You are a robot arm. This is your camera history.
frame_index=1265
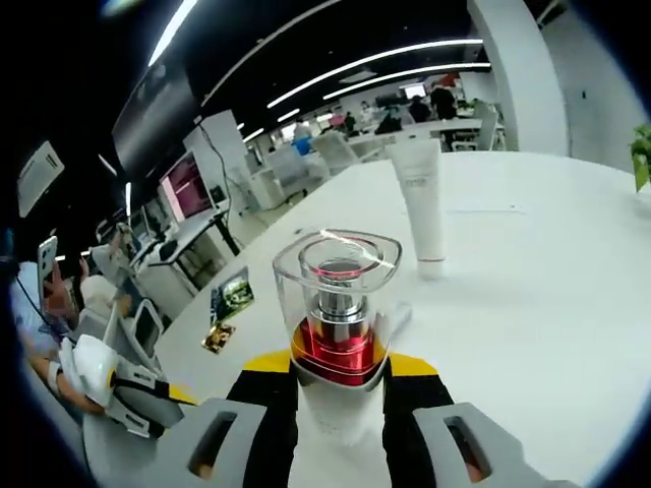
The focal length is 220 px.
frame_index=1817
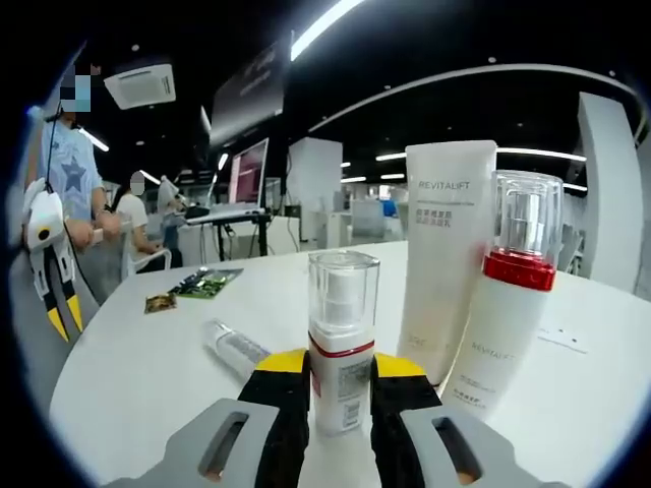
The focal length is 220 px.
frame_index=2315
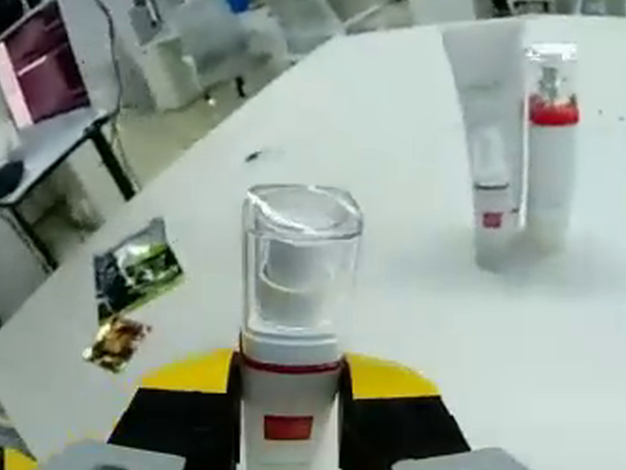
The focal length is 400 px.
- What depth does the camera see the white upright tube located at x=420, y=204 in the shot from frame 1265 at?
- 0.226 metres.
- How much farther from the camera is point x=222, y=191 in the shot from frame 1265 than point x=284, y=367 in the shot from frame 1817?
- 3.683 metres.
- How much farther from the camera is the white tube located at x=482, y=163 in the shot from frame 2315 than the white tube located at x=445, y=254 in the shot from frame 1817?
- 0.154 metres.
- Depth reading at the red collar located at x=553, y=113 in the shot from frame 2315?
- 0.224 metres.
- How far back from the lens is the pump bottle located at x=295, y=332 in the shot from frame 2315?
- 0.093 metres.
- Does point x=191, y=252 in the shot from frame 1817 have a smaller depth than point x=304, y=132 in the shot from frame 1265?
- Yes.
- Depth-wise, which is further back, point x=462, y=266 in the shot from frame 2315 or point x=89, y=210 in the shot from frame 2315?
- Point x=89, y=210 in the shot from frame 2315.
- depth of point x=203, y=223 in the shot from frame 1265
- 0.582 metres.
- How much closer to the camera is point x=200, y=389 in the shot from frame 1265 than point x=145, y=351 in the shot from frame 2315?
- 0.108 metres.
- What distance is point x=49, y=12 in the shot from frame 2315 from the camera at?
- 0.503 metres.
